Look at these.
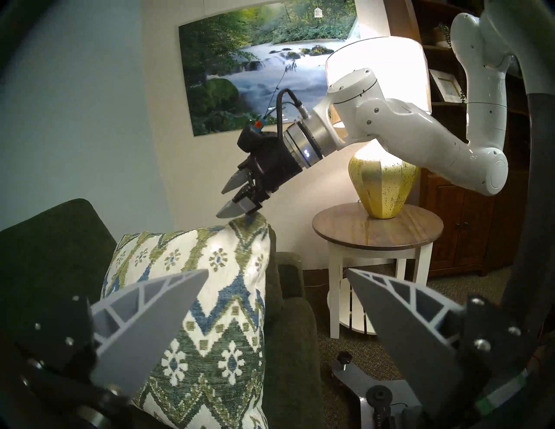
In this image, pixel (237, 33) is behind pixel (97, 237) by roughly 0.593 m.
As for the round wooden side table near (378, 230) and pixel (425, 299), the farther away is the round wooden side table near (378, 230).
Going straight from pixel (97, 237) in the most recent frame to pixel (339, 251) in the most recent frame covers 0.899 m.
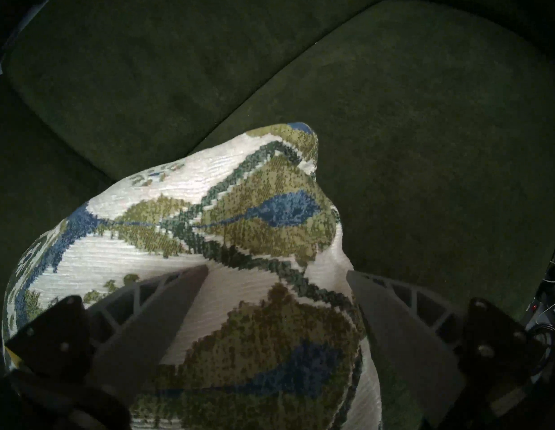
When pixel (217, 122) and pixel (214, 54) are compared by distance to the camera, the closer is pixel (214, 54).
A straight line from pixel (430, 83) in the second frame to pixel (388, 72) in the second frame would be 0.071 m long.
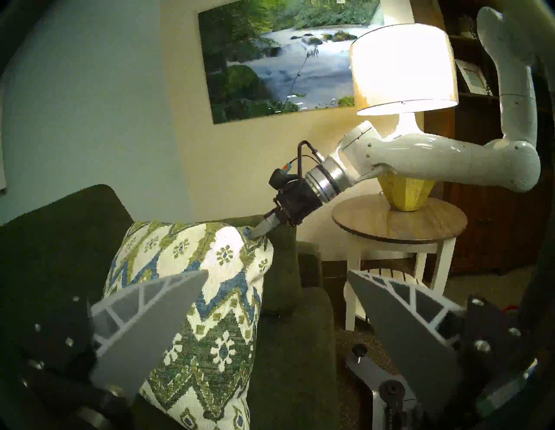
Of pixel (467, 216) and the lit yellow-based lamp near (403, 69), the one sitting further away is pixel (467, 216).
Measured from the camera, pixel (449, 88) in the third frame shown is 0.605 m away.
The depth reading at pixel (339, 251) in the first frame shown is 0.889 m.
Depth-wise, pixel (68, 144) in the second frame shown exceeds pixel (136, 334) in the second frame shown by 0.254 m.
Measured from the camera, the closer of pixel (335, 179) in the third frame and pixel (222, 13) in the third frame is pixel (335, 179) in the third frame.
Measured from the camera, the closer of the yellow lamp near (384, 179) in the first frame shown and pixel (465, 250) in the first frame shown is the yellow lamp near (384, 179) in the first frame shown.
